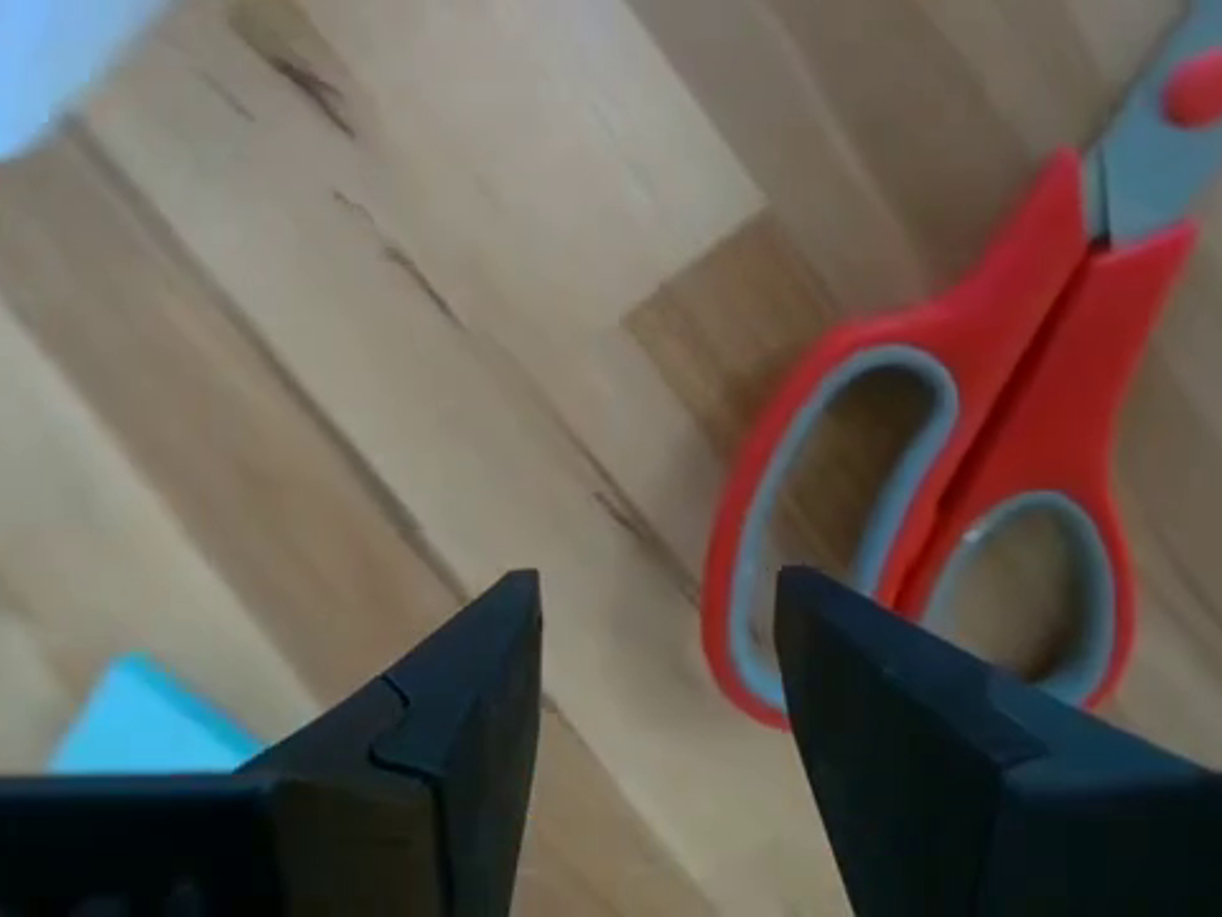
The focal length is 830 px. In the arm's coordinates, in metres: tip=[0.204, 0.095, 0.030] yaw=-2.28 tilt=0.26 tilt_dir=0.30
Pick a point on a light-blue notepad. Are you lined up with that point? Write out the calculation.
Light-blue notepad: at (146, 722)
Spot straight below the gripper: (704, 513)
Error right in the image: about -0.120 m
Error up in the image: about -0.054 m
Image right, in the arm's axes = (cos(yaw), sin(yaw)) = (cos(-2.28), sin(-2.28)) = (-0.651, -0.759)
Image up, in the arm's axes = (-sin(yaw), cos(yaw)) = (0.759, -0.651)
Move = error right * image right + error up * image up = -0.120 * (-0.651, -0.759) + (-0.054) * (0.759, -0.651) = (0.037, 0.126) m
New position = tip + move = (0.204, 0.095) + (0.037, 0.126) = (0.241, 0.221) m
Length of the move = sqrt(0.037^2 + 0.126^2) = 0.131 m
Lined up (within 0.02 m)? 0.131 >= 0.02, so no
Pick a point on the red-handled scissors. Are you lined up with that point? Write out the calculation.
Red-handled scissors: at (961, 485)
Spot straight below the gripper: (704, 513)
Error right in the image: about 0.043 m
Error up in the image: about 0.009 m
Image right, in the arm's axes = (cos(yaw), sin(yaw)) = (cos(-2.28), sin(-2.28)) = (-0.651, -0.759)
Image up, in the arm's axes = (-sin(yaw), cos(yaw)) = (0.759, -0.651)
Move = error right * image right + error up * image up = 0.043 * (-0.651, -0.759) + 0.009 * (0.759, -0.651) = (-0.021, -0.038) m
New position = tip + move = (0.204, 0.095) + (-0.021, -0.038) = (0.183, 0.057) m
Length of the move = sqrt((-0.021)^2 + (-0.038)^2) = 0.043 m
Lined up (within 0.02 m)? 0.043 >= 0.02, so no
